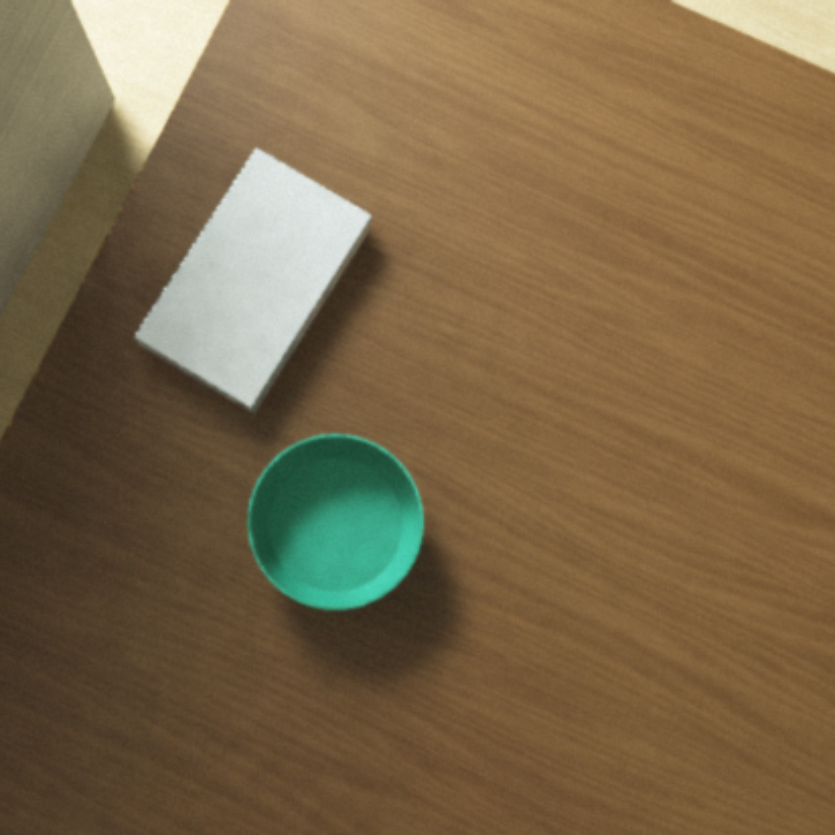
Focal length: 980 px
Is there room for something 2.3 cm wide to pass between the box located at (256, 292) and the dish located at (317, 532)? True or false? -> True
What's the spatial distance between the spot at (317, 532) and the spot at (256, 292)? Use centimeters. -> 14.9 cm
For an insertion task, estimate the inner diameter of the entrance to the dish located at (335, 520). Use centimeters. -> 9.8 cm
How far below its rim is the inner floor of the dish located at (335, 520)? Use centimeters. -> 2.9 cm
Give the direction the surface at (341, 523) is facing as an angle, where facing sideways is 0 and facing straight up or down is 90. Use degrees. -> 90 deg
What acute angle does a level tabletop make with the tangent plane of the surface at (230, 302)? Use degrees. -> 0 deg
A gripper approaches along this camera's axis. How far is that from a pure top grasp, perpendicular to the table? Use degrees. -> 11 deg
